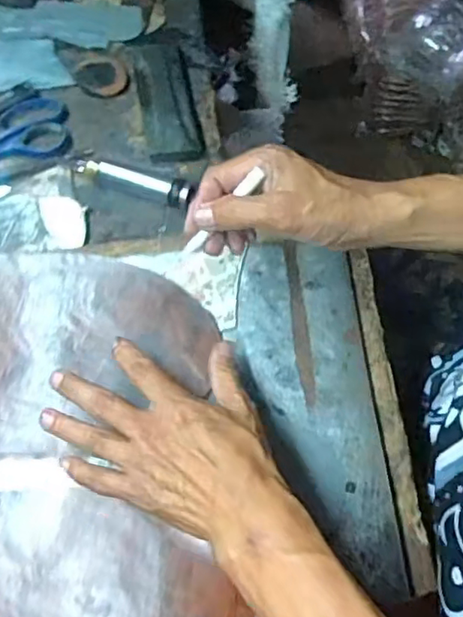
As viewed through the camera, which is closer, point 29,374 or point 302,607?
point 302,607

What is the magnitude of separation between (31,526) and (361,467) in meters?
0.235

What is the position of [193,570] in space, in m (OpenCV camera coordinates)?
(-0.024, 0.175, 0.416)

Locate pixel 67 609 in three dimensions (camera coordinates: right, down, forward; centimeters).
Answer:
(-10.6, 19.4, 41.0)

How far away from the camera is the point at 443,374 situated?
0.522 m

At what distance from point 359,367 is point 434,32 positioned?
4.376 ft

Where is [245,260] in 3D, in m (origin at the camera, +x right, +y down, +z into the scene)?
(0.013, -0.041, 0.498)

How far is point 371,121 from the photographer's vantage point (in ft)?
5.276

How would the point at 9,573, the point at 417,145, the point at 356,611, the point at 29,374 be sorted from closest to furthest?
the point at 356,611
the point at 9,573
the point at 29,374
the point at 417,145

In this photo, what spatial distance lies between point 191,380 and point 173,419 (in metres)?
0.081

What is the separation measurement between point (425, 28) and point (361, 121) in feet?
0.982

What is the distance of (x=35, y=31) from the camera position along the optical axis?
67.1 centimetres

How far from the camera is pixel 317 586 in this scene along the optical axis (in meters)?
0.311

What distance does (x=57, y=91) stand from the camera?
61.2cm

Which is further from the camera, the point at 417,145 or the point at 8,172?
the point at 417,145

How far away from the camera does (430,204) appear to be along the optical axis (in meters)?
0.386

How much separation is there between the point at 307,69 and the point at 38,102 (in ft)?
4.803

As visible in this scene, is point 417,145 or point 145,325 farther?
point 417,145

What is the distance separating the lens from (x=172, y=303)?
48.3 centimetres

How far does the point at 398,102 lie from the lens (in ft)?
5.125

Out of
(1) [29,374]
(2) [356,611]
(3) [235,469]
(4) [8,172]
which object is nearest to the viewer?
(2) [356,611]

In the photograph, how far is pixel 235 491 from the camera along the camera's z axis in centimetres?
35.6

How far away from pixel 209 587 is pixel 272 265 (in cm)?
24.2
